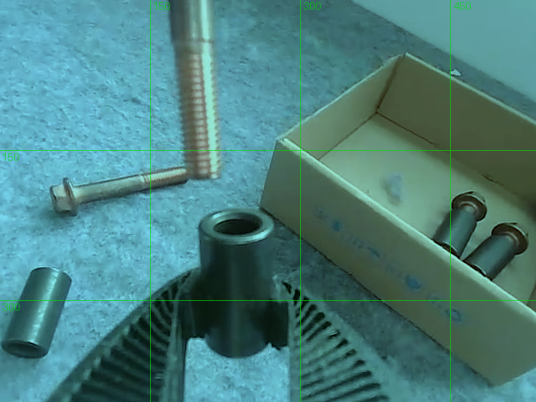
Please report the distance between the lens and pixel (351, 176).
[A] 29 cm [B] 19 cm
[A]
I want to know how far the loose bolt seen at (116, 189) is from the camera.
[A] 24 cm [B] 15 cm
[A]
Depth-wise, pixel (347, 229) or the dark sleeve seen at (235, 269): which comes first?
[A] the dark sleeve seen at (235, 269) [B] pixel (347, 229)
[A]
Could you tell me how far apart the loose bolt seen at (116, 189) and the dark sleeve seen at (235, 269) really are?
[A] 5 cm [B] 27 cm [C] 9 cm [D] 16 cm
[D]
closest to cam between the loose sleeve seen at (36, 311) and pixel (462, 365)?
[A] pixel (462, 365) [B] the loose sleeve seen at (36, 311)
[B]
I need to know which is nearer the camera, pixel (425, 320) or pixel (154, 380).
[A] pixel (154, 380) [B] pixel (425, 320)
[A]
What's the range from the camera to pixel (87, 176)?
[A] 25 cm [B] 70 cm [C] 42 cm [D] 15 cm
[A]
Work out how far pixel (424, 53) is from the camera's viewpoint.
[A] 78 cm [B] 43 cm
[B]
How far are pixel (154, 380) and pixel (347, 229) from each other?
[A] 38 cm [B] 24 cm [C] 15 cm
[C]
